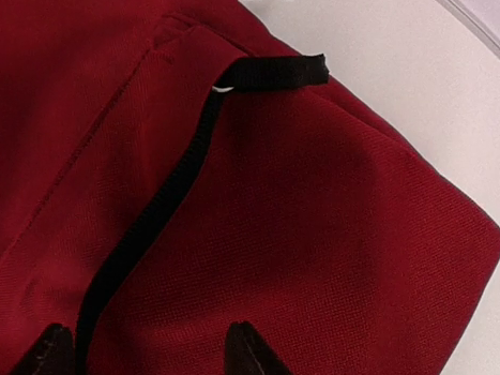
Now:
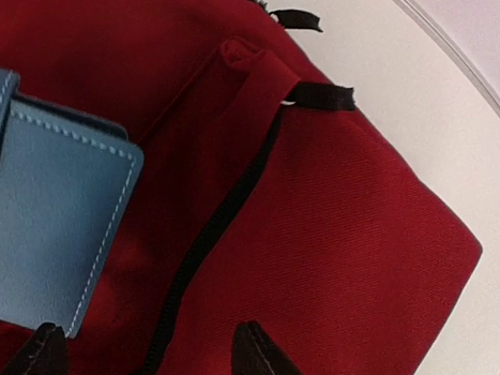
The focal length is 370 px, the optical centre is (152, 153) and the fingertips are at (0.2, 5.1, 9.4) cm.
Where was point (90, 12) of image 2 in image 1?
[24, 15]
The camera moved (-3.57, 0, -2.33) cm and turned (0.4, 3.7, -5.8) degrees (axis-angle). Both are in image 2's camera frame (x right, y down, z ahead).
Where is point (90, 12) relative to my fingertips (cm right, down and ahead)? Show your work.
Same point in image 1: (24, 15)
Lens distortion: too large to triangulate
Depth ≈ 19.3 cm
Right of the camera ≈ -3.5 cm
Down from the camera ≈ -7.8 cm
From the fingertips = (right, down, depth) - fingertips = (-3.5, -7.8, 19.3) - (0.2, 5.1, 9.4) = (-3.7, -12.9, 9.9) cm
Between the fingers? no
